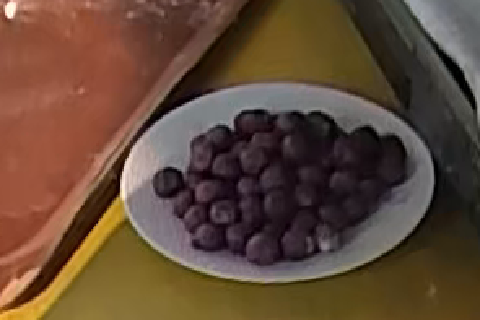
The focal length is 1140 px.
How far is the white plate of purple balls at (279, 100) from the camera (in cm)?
75.4
